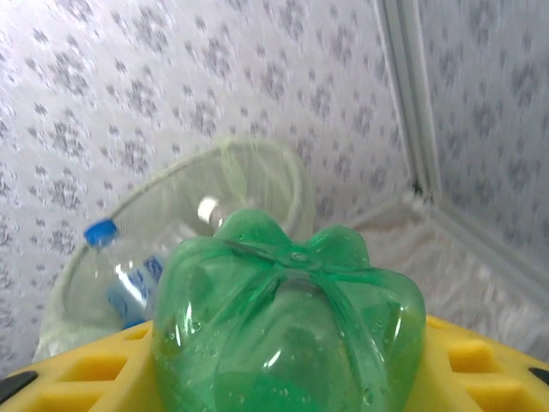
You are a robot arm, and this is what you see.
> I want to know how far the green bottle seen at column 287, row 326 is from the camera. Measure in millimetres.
70
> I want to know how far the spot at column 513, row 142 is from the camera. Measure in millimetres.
421
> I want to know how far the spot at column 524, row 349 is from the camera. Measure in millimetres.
380
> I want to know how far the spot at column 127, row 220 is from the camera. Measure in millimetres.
408
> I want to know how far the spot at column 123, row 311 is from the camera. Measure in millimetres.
342
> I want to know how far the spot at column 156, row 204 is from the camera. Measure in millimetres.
427
